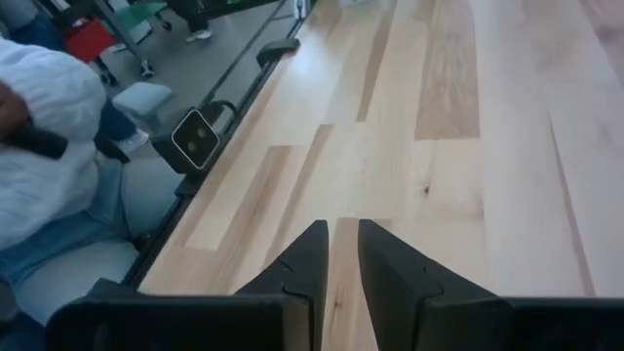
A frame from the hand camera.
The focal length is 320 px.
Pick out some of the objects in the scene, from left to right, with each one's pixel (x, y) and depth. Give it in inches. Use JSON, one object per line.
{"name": "red chair", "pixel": [86, 42], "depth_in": 102.1}
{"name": "light blue stool", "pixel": [141, 101], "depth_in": 27.4}
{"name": "black camera", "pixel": [188, 144], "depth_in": 11.1}

